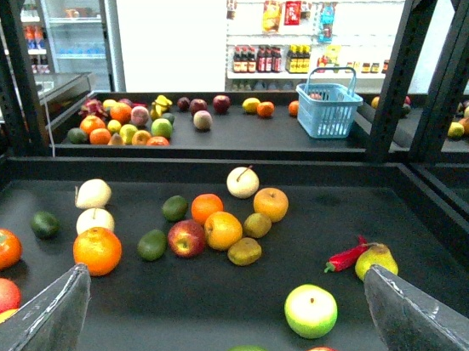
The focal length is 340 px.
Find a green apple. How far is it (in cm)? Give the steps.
Position in the image: (311, 311)
Opposite edges: (292, 329), (329, 292)
Size in pixels = √((329 - 292)² + (329 - 292)²) = 52 px
Actual size ≈ 8.5 cm
Distance from the camera = focal length × actual size / size in pixels = 340 × 8.5 / 52 = 55.6 cm
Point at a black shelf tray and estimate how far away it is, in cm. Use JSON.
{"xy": [165, 316], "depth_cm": 59.9}
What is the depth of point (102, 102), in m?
1.690
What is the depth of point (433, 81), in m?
0.932
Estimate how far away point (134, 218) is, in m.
0.857
